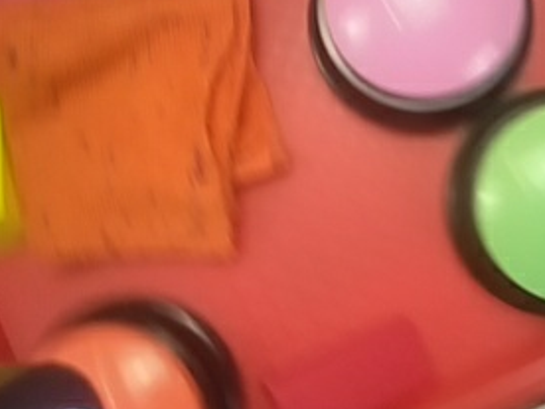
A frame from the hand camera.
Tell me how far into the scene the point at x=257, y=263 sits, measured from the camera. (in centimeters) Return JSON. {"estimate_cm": 26.0}
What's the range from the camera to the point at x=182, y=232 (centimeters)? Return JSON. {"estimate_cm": 25.5}
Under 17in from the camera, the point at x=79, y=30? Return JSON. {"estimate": true}
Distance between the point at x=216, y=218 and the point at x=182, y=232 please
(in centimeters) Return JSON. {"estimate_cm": 1.4}
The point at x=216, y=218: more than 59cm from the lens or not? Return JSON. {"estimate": false}
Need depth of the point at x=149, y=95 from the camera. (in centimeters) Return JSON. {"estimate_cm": 25.5}
